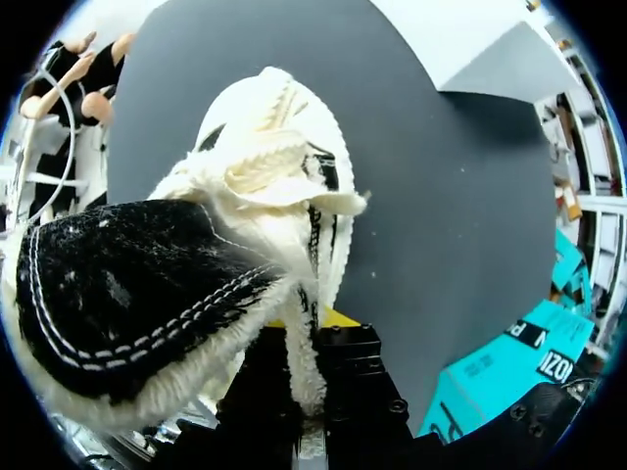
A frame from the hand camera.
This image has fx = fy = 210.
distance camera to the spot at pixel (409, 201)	16cm
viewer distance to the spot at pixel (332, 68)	15cm
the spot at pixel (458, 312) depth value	18cm
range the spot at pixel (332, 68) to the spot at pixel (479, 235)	22cm
